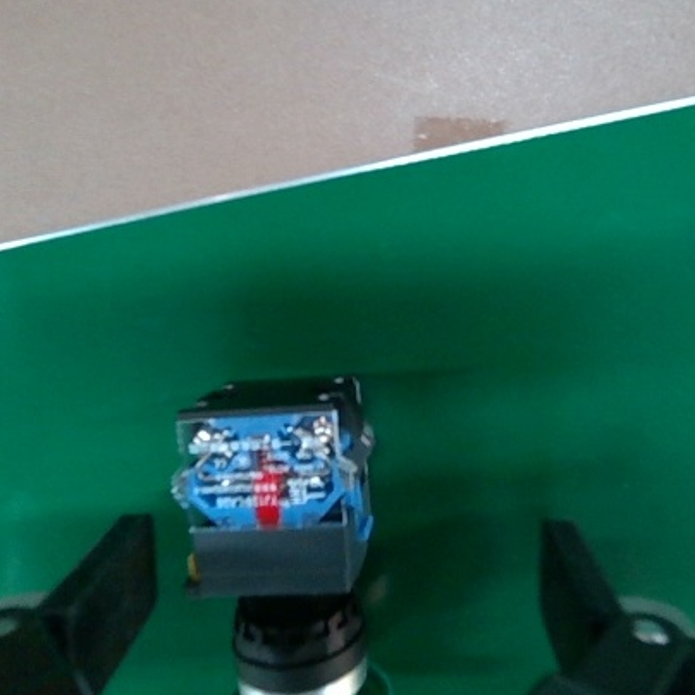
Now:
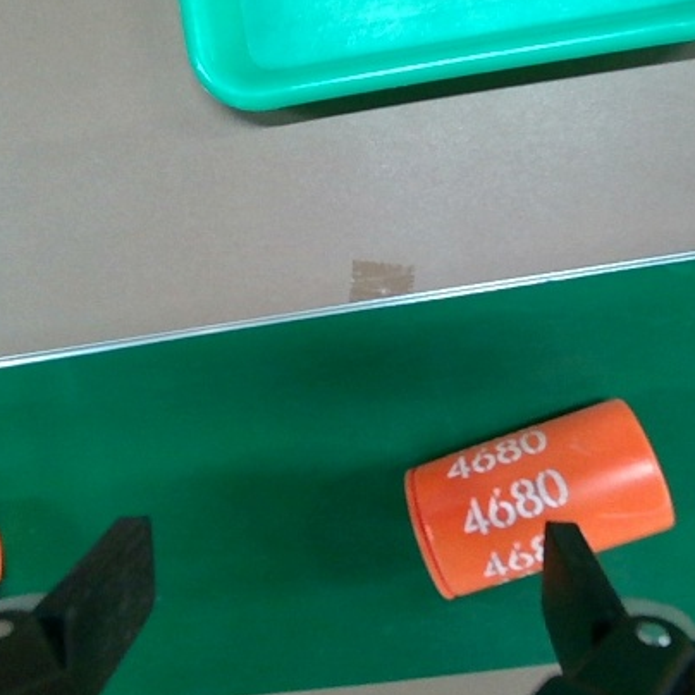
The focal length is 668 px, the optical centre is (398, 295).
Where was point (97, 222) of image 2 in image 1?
[38, 82]
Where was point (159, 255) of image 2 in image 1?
[129, 125]
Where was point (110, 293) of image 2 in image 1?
[65, 185]
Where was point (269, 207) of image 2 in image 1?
[286, 41]
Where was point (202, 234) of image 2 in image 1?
[189, 90]
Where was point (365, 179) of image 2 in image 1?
out of view
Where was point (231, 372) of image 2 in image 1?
[229, 271]
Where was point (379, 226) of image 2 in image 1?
[453, 61]
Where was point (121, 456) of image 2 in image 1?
[63, 416]
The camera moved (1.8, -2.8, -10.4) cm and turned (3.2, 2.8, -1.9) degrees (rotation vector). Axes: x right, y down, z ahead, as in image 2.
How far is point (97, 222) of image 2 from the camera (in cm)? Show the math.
Match in image 1: (38, 82)
Lens distortion: small
Without the rotation = (38, 82) rotated by (-3.2, -2.8, 1.9) degrees = (8, 105)
Shift in y = 105 - 222 = -117 px
Pixels from centre = 105 - 295 = -190 px
Depth = (focal length * move down - pixels from centre * move ahead) / shift = (668 * (-2.8) - (-190) * (-10.4)) / (-117) = (-1870.4 - 1976) / (-117) = -3846.4 / (-117) = 32.9 cm
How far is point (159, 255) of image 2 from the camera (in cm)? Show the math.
Match in image 1: (129, 125)
Lens distortion: small
Without the rotation = (129, 125) rotated by (-3.2, -2.8, 1.9) degrees = (99, 152)
Shift in y = 152 - 255 = -103 px
Pixels from centre = 152 - 295 = -143 px
Depth = (focal length * move down - pixels from centre * move ahead) / shift = (668 * (-2.8) - (-143) * (-10.4)) / (-103) = (-1870.4 - 1487.2) / (-103) = -3357.6 / (-103) = 32.6 cm
